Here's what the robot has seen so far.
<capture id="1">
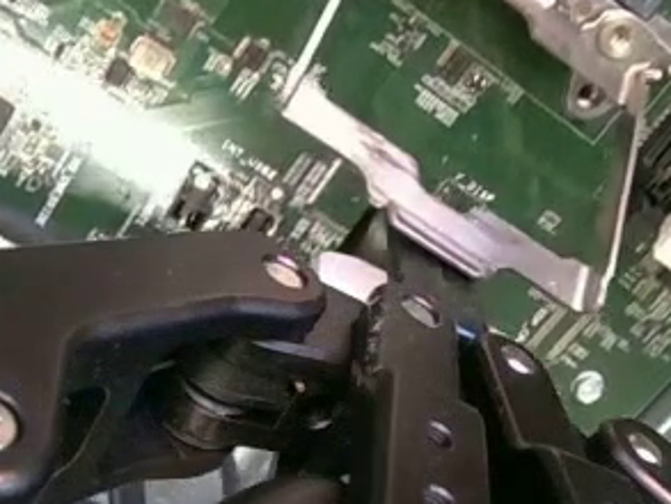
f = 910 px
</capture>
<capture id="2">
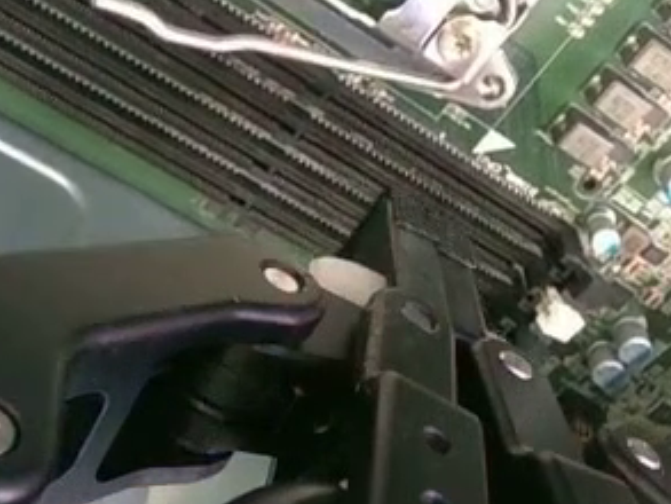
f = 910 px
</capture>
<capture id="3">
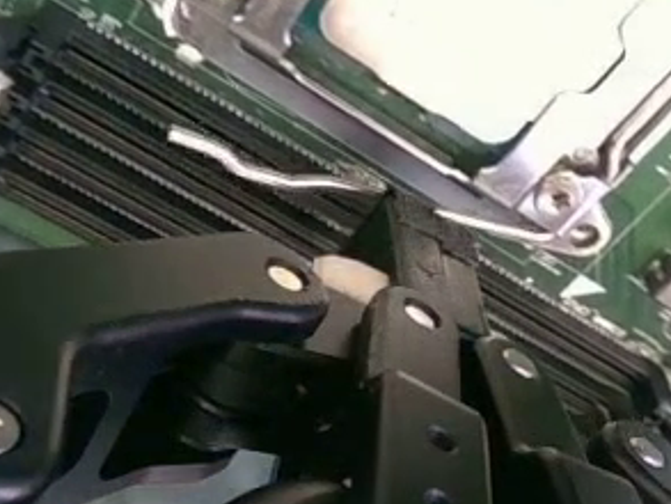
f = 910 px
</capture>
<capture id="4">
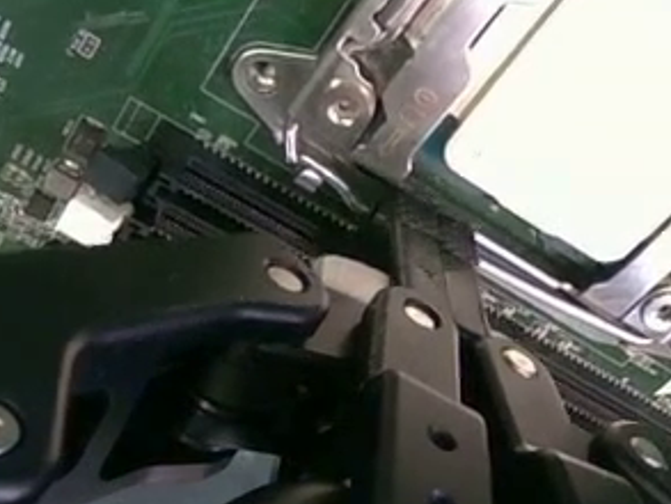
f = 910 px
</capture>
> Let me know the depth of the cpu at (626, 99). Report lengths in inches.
5.5 inches, roughly.
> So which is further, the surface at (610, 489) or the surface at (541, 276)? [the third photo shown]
The surface at (541, 276).
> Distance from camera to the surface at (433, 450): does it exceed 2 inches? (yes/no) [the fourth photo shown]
yes
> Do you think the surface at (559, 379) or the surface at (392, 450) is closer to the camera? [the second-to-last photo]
The surface at (392, 450) is the nearer one.
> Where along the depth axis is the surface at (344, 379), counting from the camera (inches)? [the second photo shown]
The camera is 4.5 inches from the surface at (344, 379).
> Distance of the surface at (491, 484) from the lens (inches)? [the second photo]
It's roughly 4.2 inches from the lens.
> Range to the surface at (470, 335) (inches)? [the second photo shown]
It's roughly 5.1 inches from the lens.
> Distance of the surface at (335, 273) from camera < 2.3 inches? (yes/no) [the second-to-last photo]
no
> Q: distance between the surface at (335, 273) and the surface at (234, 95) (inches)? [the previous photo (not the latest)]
~1.8 inches
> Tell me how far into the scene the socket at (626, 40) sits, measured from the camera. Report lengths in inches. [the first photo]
Around 7.0 inches.
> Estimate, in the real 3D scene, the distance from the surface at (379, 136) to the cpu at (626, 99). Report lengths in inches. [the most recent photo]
Straight line: 1.5 inches.
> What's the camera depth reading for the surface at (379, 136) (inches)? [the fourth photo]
It's 5.7 inches away.
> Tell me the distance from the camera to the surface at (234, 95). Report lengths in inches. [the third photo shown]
Depth: 6.3 inches.
